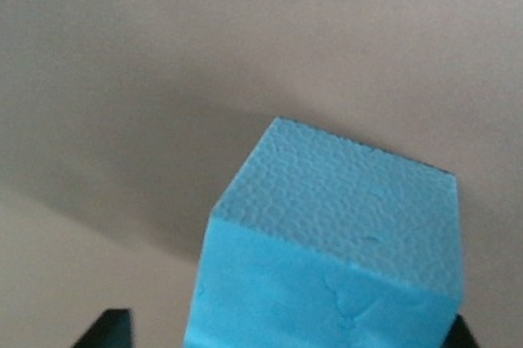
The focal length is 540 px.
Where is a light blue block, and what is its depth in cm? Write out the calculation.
Position in the image: (328, 297)
Edge pixels: (202, 248), (447, 329)
Apparent size = √((447 − 202)² + (329 − 248)²) = 258 px
Physical size ≈ 5.7 cm
Depth = focal length × physical size / apparent size = 540 × 5.7 / 258 = 11.9 cm
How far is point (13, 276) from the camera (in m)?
0.218
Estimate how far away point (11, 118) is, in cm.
18.6
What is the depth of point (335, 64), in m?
0.157
